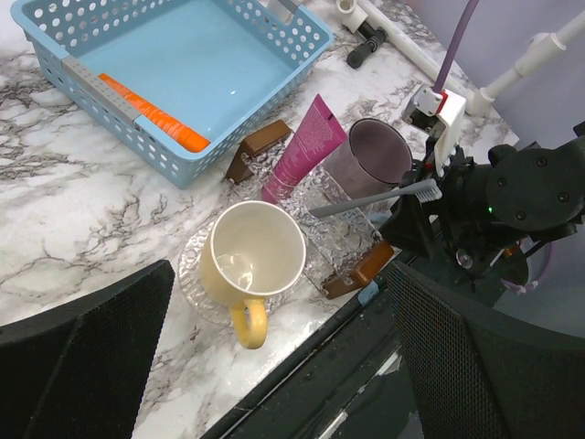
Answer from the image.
- How far into the scene is point [242, 125], counting from the camera, in centimetres?
- about 37.6 cm
- How far into the scene is point [75, 129], counting from the camera, in centimetres?
- about 37.2 cm
- How far into the scene is point [372, 305], counting from the camera, in centimetres?
- about 44.0 cm
